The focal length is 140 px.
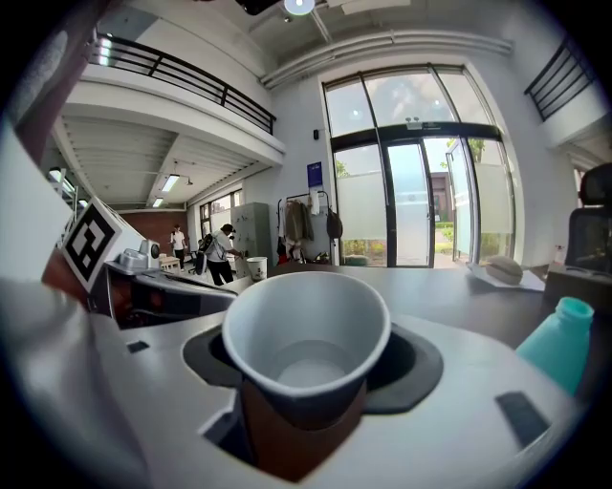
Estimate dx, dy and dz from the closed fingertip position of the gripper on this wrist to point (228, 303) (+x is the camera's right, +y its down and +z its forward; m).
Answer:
(-0.073, 0.012, 0.020)

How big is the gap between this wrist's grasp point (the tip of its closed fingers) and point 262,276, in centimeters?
40.5

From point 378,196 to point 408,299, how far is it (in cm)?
247.9

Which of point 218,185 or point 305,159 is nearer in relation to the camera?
point 305,159

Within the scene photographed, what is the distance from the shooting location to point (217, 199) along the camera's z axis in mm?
4573

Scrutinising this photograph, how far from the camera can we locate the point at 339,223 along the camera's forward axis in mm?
2169

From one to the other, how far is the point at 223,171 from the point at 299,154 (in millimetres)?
2184

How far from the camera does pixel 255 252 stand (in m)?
2.953

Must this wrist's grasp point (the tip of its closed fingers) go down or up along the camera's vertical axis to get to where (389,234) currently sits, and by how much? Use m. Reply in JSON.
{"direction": "up", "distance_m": 0.130}

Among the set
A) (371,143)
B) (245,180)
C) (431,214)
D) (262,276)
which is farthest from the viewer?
(245,180)

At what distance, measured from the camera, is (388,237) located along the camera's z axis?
233.0 cm

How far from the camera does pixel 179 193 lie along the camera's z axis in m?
4.036

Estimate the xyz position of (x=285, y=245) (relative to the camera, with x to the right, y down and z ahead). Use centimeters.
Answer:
(-40.5, 12.8, 257.6)

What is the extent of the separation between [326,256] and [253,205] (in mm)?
1791

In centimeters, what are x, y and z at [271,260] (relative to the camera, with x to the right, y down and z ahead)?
(-85.4, 49.9, 326.9)

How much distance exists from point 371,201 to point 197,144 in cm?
332.7

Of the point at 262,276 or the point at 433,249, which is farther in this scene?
the point at 433,249

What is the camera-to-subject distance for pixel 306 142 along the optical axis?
8.343 ft

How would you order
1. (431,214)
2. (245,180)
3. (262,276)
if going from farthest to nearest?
(245,180)
(431,214)
(262,276)

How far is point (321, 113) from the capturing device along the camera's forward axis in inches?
91.48

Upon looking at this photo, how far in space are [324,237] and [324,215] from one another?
1.272ft

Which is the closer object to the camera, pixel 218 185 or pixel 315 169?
pixel 315 169

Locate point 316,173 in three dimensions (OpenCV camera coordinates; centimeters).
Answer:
(16.9, -121.1, 251.9)

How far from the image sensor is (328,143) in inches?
96.38

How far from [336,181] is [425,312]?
2783 mm

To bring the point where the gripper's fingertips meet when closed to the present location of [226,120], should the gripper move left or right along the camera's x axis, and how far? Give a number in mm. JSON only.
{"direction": "left", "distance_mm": 1196}

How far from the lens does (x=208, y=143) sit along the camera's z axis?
2015mm
